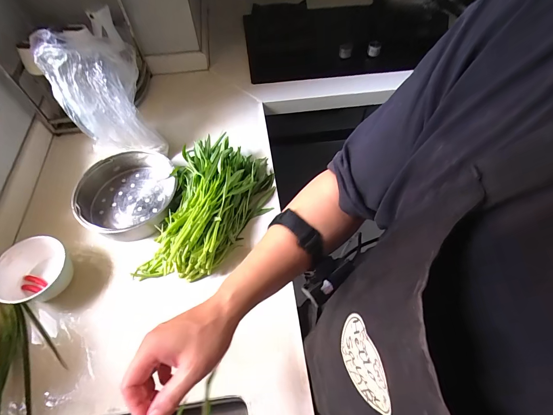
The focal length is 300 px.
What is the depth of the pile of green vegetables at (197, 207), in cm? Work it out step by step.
Endpoints: (225, 133), (167, 275)
Real size ~ 32.2 cm
Size in pixels = sqrt((225 - 167)**2 + (275 - 133)**2) = 153 px
Distance from the camera = focal length * real size / size in pixels = 300 * 32.2 / 153 = 63.1 cm
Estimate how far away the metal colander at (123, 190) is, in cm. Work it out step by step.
Endpoints: (72, 196), (173, 196)
Real size ~ 22.7 cm
Size in pixels = 173 - 72 = 101 px
Distance from the camera = focal length * real size / size in pixels = 300 * 22.7 / 101 = 67.4 cm
